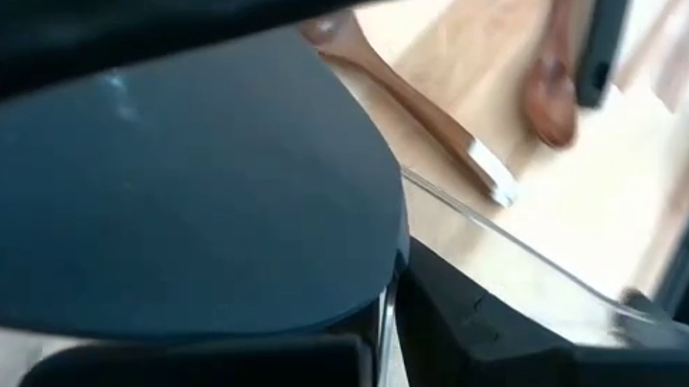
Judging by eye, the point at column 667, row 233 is 32 cm from the camera.
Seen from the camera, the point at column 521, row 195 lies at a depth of 28 cm.
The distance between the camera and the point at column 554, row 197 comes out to 29 cm.
